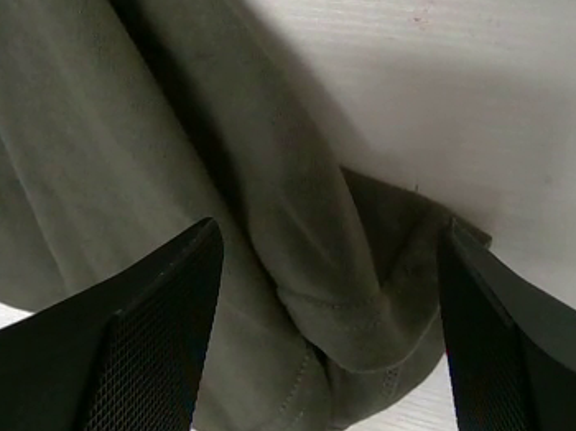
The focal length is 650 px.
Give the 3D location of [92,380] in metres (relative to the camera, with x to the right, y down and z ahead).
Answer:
(-0.023, 0.020, 0.082)

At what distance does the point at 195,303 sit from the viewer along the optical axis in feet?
0.43

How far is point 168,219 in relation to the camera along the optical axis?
0.600 feet

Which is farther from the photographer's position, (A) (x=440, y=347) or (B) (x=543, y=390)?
(A) (x=440, y=347)

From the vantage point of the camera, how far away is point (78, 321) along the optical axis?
0.303 ft

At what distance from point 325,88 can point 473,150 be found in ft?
0.15

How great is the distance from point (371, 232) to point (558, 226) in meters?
0.06

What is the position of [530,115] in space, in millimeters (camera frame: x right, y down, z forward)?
(64, -26, 164)

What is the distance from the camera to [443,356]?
9.01 inches

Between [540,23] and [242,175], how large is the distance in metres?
0.09

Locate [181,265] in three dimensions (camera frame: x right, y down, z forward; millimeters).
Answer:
(-19, 9, 119)

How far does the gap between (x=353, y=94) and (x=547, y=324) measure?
106 mm

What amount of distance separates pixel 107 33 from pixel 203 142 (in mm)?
40

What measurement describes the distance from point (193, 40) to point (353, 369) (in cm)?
10.0

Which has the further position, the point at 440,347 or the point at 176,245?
the point at 440,347

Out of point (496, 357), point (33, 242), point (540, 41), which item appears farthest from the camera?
point (33, 242)

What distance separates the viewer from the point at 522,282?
104 mm

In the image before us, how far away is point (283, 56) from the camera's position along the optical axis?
0.583ft

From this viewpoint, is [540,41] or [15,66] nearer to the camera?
[540,41]

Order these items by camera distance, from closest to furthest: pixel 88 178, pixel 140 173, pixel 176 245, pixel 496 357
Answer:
pixel 496 357 < pixel 176 245 < pixel 140 173 < pixel 88 178

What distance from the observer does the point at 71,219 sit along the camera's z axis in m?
0.21

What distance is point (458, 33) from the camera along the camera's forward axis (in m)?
0.16

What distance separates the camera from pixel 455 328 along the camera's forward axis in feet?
0.41
